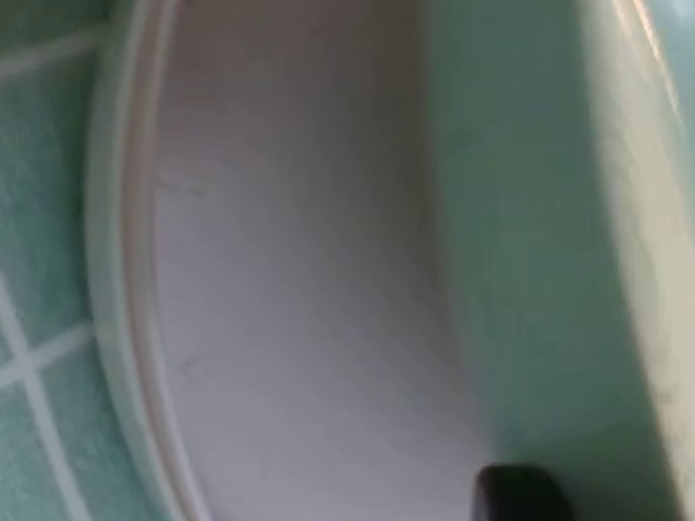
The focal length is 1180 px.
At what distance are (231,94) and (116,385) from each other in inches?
2.09

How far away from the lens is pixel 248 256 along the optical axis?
8.00 inches

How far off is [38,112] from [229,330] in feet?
0.16

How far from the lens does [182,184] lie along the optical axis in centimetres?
19.1

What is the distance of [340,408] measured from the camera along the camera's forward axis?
221mm

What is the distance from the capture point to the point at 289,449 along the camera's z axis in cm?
21.1

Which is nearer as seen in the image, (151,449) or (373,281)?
(151,449)

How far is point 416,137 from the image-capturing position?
236 millimetres

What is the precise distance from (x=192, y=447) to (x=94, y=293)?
0.103 ft

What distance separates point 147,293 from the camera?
0.18 meters

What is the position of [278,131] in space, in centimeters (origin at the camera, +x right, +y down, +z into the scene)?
(-1.2, -2.3, 20.8)

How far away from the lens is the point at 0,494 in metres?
0.17

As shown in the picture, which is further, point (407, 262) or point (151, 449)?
point (407, 262)

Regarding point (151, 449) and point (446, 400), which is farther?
point (446, 400)

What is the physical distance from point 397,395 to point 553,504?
0.13 meters

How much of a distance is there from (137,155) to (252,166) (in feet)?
0.09

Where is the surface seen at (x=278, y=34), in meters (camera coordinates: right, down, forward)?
(-0.012, -0.040, 0.207)

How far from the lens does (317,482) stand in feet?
0.71

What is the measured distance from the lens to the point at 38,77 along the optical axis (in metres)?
0.17

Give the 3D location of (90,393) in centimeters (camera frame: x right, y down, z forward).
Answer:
(-4.0, 2.1, 18.2)
